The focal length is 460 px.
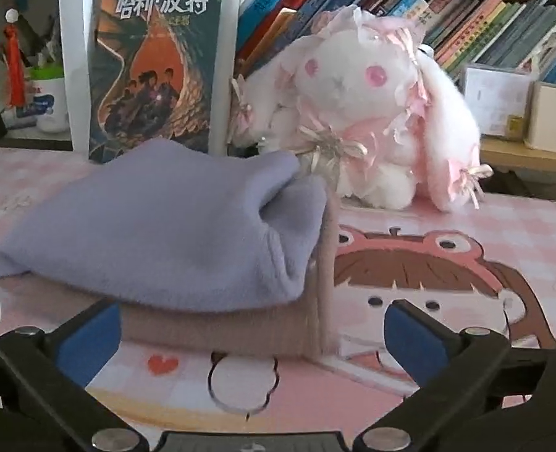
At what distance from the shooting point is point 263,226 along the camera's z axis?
0.217 m

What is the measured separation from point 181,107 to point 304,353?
0.304 meters

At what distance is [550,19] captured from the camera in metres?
0.430

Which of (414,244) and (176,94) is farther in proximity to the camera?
(176,94)

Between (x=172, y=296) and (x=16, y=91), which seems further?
(x=16, y=91)

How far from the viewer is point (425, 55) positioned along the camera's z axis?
1.206ft

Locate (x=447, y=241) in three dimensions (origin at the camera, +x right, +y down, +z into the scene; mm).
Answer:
(135, 13, 350)

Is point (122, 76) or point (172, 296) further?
point (122, 76)

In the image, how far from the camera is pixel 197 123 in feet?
1.435

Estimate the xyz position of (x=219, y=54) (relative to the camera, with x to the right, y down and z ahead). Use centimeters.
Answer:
(-5.7, -16.7, 42.5)

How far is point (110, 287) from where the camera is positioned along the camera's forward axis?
8.51 inches

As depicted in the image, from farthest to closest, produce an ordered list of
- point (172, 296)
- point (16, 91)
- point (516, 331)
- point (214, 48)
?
point (16, 91), point (214, 48), point (516, 331), point (172, 296)

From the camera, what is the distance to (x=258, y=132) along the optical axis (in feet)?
1.452

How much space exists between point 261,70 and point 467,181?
0.749 ft

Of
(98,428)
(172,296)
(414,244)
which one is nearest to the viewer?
(98,428)

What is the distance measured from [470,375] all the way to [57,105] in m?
0.653

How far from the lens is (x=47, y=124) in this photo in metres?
0.601

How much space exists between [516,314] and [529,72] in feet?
1.088

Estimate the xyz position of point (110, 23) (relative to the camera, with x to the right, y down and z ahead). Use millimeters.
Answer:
(-187, -226, 459)

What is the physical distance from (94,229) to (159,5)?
30.3 cm

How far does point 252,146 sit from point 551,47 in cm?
37.0

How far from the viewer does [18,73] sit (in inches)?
21.40

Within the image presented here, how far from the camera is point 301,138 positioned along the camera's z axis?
0.415m
